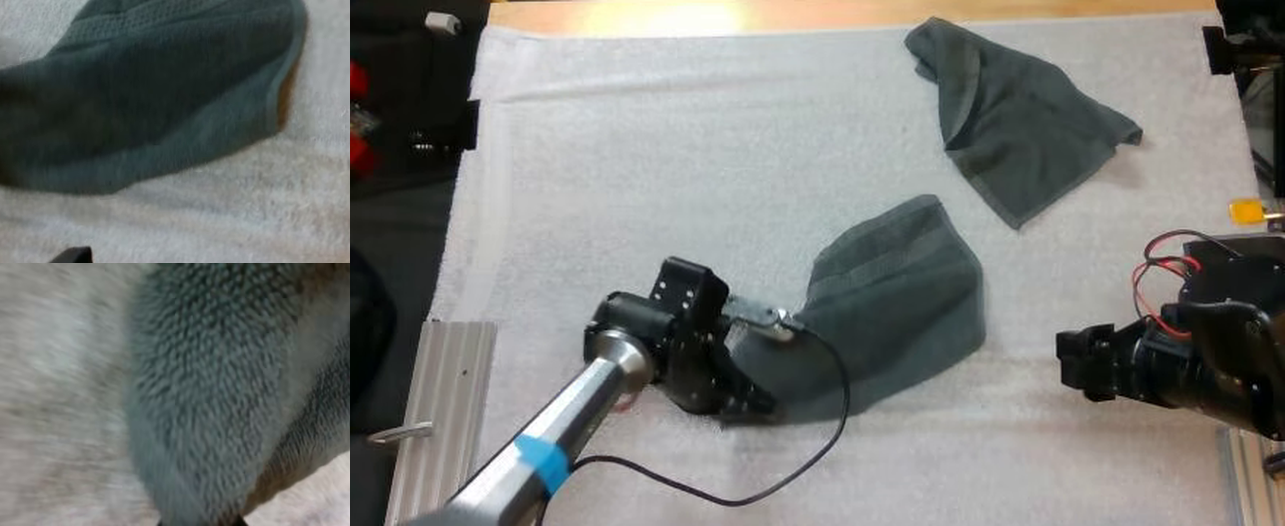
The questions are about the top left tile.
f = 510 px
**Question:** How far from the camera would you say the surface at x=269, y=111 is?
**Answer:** 15.2 in

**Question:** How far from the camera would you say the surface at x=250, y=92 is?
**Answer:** 15.5 in

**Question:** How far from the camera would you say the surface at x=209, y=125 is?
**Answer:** 16.0 in

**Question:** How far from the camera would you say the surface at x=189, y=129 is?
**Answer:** 16.2 in

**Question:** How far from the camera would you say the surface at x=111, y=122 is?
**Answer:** 16.8 in

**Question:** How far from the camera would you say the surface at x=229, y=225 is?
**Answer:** 15.8 in

